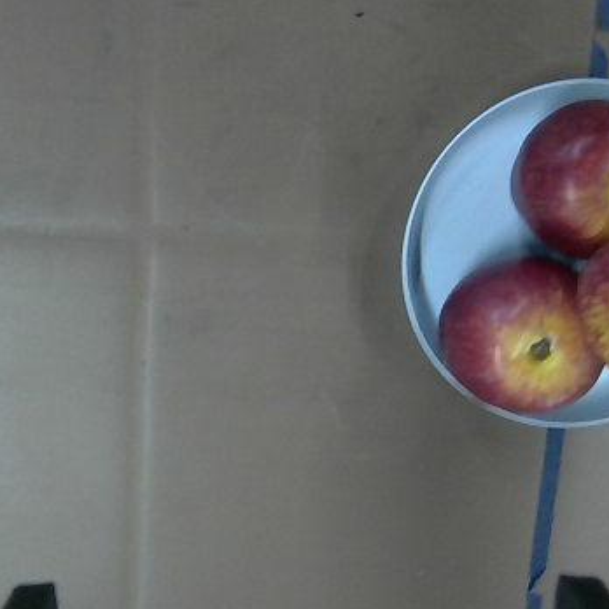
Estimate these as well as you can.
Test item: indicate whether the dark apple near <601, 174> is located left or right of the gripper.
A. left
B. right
B
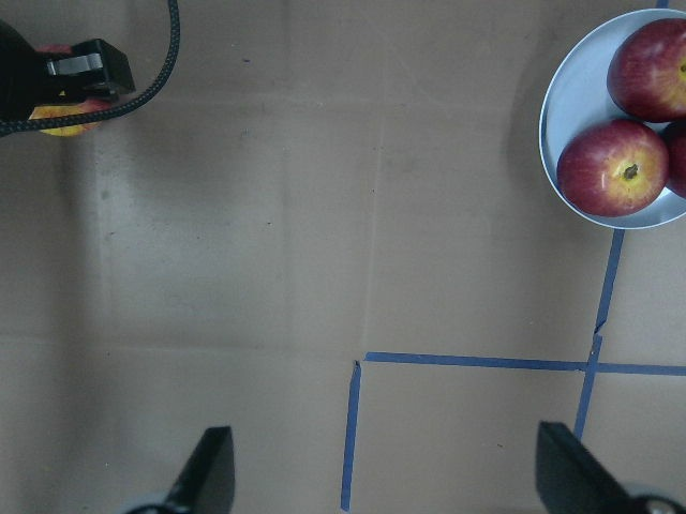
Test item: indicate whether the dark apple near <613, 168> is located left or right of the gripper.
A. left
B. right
B
